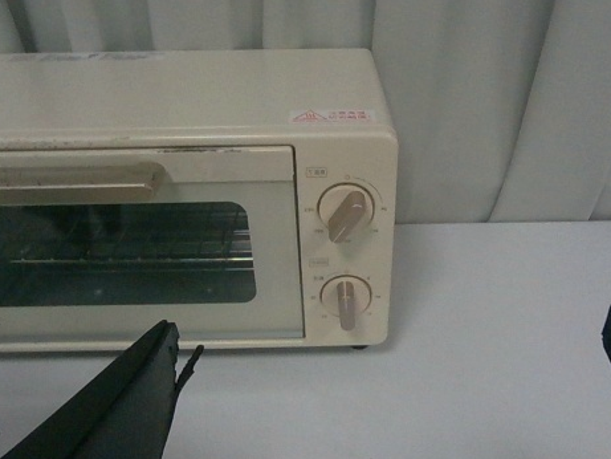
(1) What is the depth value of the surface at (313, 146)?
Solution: It's 315 mm away.
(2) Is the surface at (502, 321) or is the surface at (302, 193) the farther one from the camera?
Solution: The surface at (502, 321), it's more distant.
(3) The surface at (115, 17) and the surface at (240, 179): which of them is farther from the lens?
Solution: It's the surface at (115, 17).
